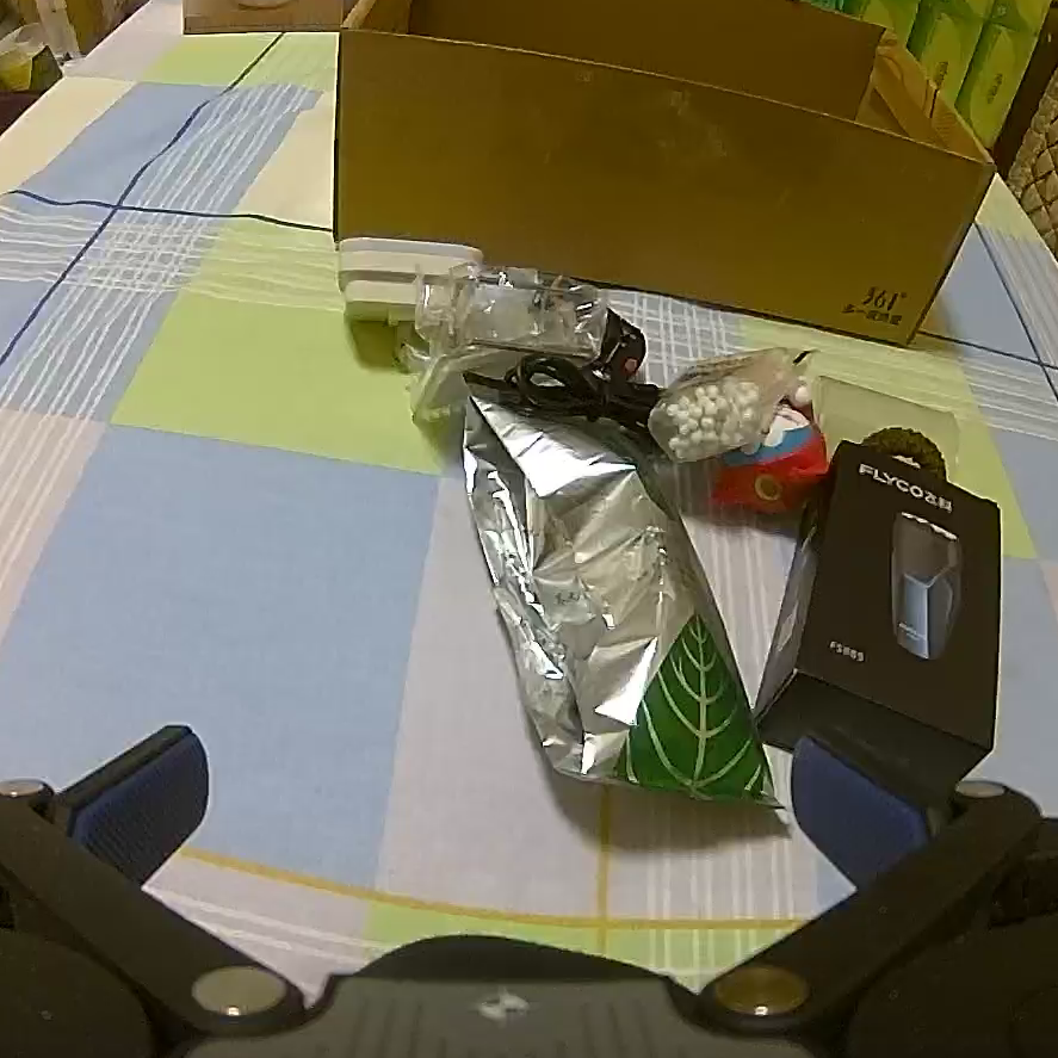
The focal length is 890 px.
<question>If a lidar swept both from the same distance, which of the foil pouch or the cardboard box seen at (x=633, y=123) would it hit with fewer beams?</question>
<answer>the foil pouch</answer>
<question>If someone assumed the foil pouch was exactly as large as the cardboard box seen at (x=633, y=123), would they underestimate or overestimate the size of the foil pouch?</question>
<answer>overestimate</answer>
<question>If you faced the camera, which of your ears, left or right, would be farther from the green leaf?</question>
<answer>right</answer>
